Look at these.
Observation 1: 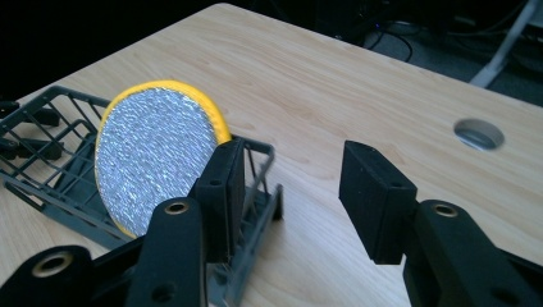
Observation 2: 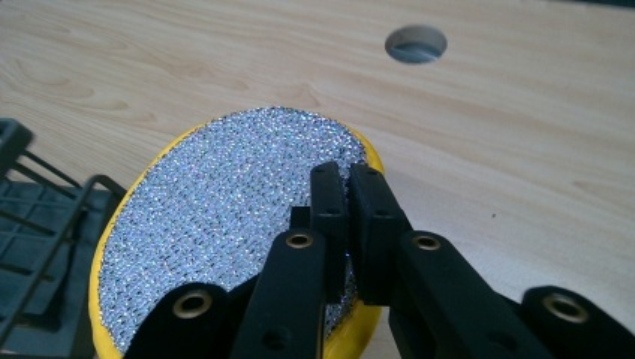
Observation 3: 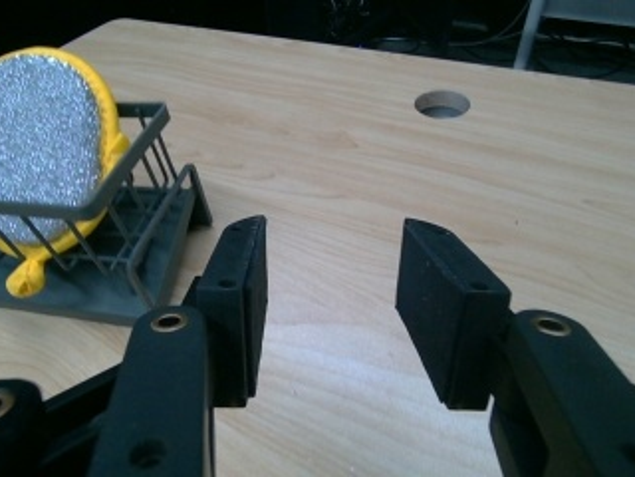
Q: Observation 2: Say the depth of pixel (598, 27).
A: 25.0 cm
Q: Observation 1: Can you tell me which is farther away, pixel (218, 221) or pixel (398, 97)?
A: pixel (398, 97)
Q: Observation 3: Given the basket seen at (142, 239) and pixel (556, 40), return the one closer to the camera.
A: the basket seen at (142, 239)
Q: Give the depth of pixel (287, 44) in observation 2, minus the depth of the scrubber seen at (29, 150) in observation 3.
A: 6.5 cm
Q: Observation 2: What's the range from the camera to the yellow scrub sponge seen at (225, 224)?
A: 12.4 cm
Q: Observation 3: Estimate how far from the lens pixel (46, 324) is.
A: 27.4 cm
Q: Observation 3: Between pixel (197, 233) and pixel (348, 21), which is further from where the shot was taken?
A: pixel (348, 21)
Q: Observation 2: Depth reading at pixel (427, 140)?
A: 22.2 cm
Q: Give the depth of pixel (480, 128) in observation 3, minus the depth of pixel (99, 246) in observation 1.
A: 11.5 cm
